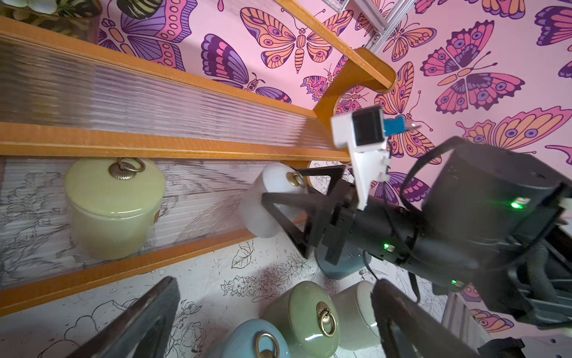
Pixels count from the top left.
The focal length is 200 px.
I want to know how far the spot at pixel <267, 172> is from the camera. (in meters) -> Depth: 0.251 m.
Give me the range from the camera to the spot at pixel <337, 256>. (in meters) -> 0.202 m.
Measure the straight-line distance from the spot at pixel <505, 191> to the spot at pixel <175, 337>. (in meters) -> That's roughly 0.322 m.
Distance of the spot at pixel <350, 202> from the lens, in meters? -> Somewhere near 0.203 m.
